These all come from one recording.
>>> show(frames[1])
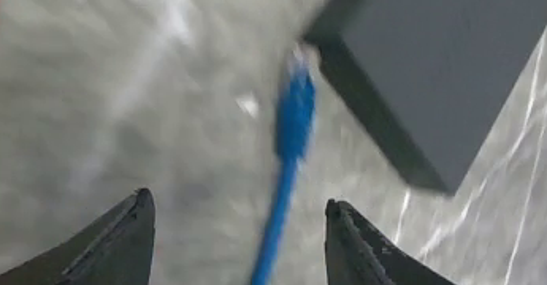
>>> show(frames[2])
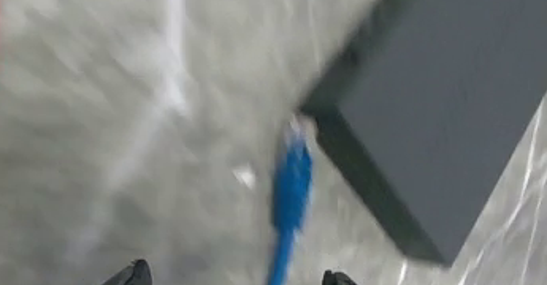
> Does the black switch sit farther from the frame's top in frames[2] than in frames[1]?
yes
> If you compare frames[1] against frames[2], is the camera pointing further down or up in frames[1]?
down
